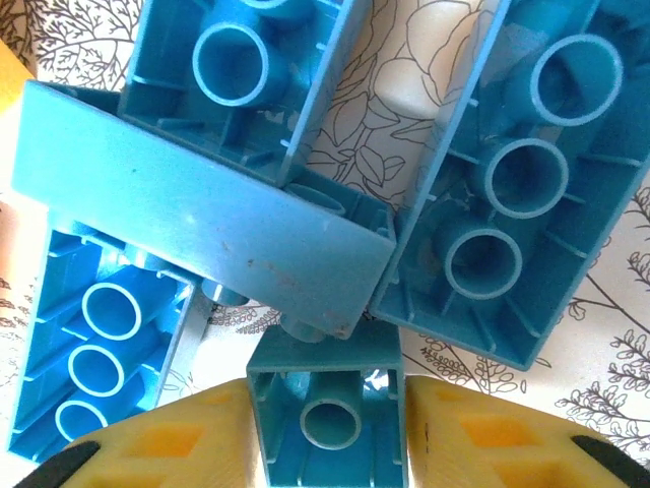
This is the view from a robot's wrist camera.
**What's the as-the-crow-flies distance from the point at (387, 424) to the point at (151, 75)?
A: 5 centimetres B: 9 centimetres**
B

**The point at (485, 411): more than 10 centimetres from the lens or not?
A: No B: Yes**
A

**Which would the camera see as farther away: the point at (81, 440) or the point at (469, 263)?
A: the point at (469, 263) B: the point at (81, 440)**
A

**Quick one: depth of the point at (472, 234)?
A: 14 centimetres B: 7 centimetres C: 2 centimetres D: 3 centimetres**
B

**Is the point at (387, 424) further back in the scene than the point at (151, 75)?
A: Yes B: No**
A

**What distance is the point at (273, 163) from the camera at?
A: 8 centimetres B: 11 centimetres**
A

